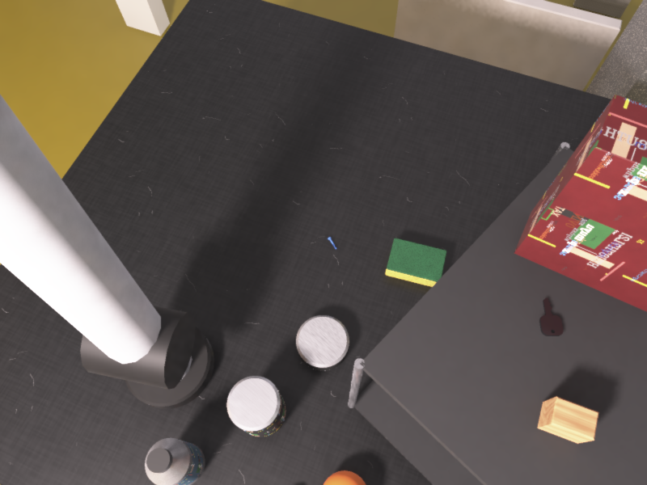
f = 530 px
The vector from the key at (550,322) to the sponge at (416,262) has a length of 34cm.
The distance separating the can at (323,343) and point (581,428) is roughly 42cm.
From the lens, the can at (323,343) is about 84cm away.
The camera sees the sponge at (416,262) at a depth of 90cm.
